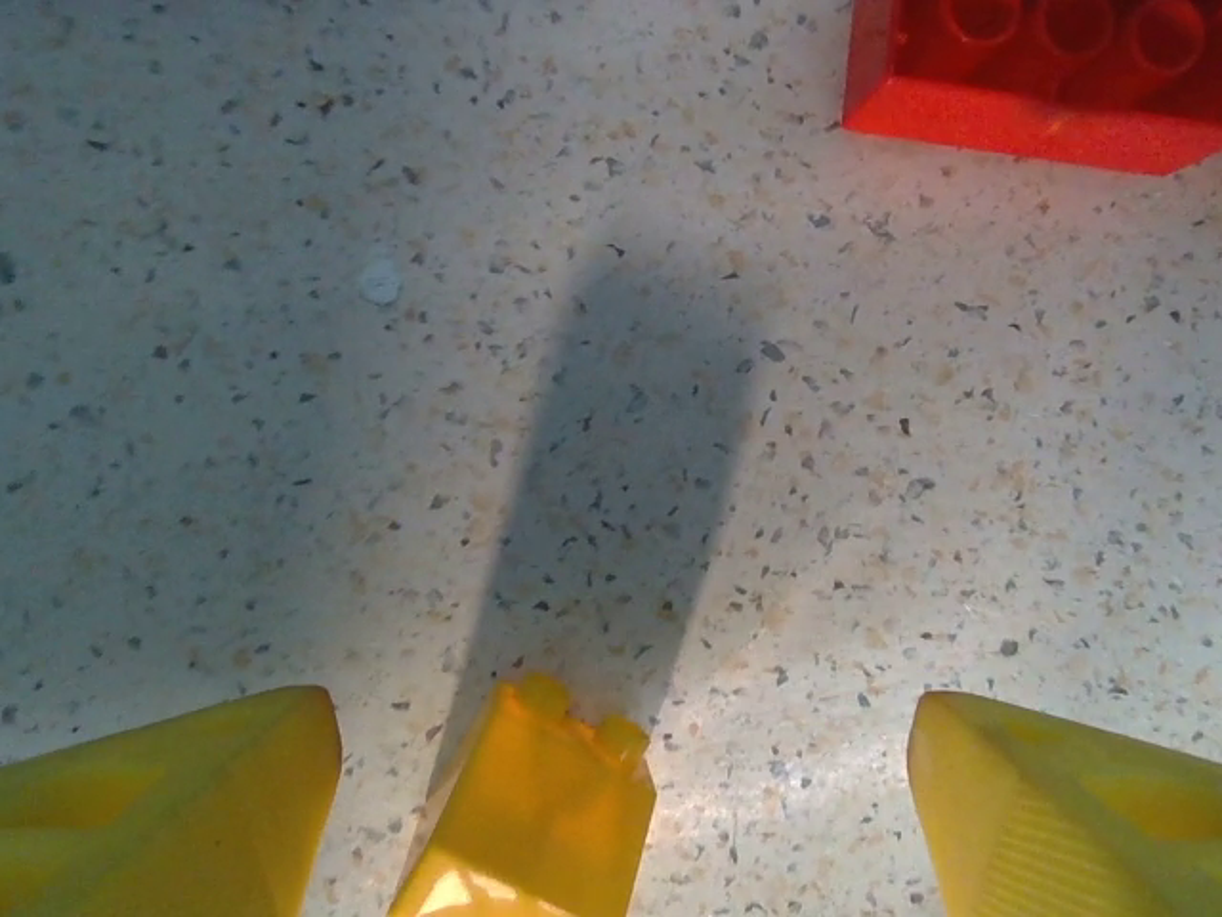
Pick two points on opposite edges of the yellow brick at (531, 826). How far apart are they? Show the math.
Real span: about 3.0 cm
Opposite edges: (453, 789), (635, 877)
Span in pixels = sqrt((635 - 453)^2 + (877 - 789)^2) = 202 px
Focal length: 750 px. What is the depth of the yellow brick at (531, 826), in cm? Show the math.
Depth = focal length * real span / span in pixels = 750 * 3.0 / 202 = 11.1 cm
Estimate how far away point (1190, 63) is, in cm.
12.2
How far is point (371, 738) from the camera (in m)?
0.134
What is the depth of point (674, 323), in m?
0.137
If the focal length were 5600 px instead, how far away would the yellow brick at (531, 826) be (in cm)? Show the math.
Depth = focal length * real span / span in pixels = 5600 * 3.0 / 202 = 83.2 cm
